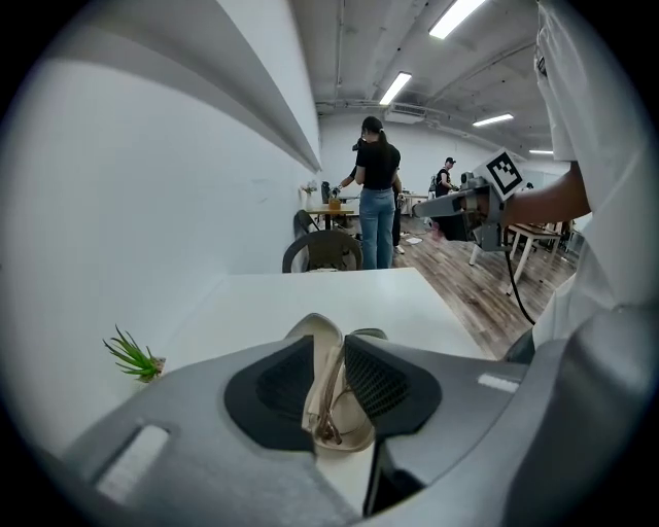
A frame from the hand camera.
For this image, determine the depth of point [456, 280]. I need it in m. 1.56 m
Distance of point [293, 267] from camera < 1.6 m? yes
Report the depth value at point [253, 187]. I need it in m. 0.67 m
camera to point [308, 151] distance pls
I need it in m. 1.80 m
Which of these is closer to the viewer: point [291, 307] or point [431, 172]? point [291, 307]
